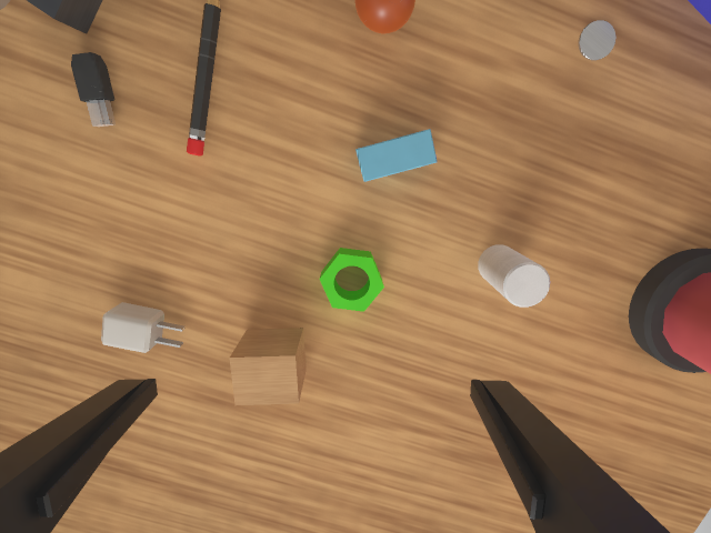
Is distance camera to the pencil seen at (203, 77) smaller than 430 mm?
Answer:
yes
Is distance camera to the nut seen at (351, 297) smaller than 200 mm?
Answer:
no
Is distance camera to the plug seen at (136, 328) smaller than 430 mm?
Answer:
yes
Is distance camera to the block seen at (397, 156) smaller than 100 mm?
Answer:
no
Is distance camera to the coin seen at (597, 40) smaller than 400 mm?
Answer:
yes
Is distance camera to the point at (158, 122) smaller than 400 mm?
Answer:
yes
